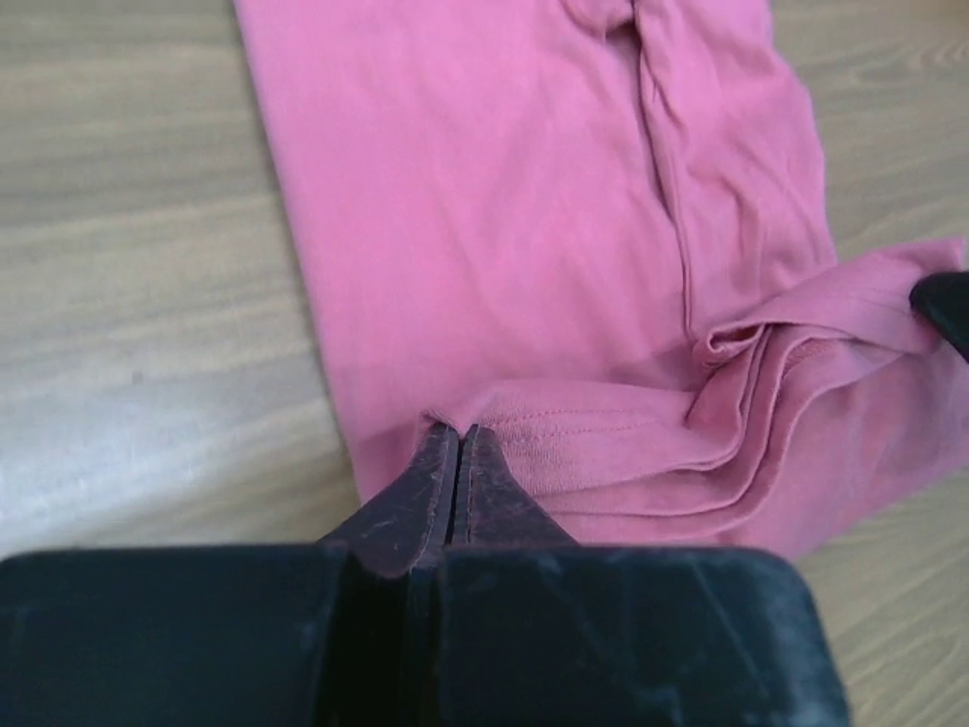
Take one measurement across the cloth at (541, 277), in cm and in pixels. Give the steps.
True size ≈ 22.0 cm
Edges: (305, 277), (919, 277)
Size in pixels = 919 - 305 = 614 px
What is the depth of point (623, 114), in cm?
25.4
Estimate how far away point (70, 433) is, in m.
0.17
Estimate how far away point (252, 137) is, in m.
0.20
